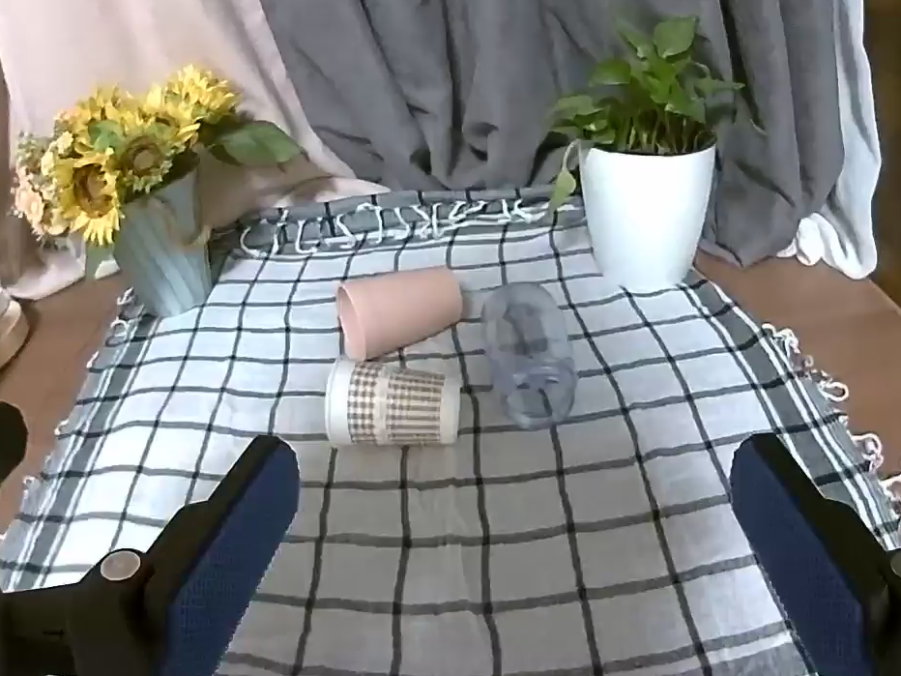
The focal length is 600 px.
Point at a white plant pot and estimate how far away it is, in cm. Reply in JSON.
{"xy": [648, 205], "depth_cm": 55.8}
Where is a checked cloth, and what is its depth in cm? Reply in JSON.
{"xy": [503, 611], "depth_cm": 32.0}
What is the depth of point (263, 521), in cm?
8.6
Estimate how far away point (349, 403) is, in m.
0.414
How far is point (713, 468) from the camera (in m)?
0.405
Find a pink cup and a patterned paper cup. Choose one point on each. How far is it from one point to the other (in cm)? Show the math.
Pink cup: pixel (390, 309), depth ≈ 52.3 cm
Patterned paper cup: pixel (373, 401), depth ≈ 41.6 cm
Gap in the image plane ≈ 6.2 cm
Depth gap = 52.3 − 41.6 = 10.7 cm
Straight-line distance = √(gap in the image plane² + depth gap²) = √(6.2² + 10.7²) = 12.4 cm
